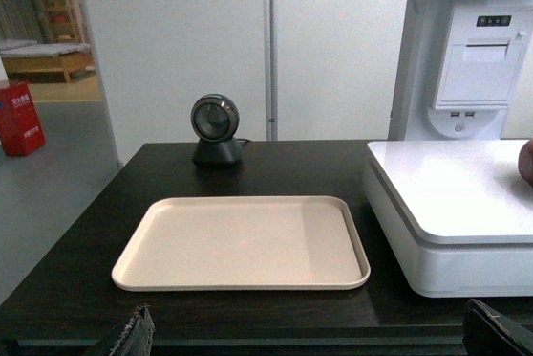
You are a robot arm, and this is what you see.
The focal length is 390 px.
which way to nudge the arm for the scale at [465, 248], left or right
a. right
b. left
a
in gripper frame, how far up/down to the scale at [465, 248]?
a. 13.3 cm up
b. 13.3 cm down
b
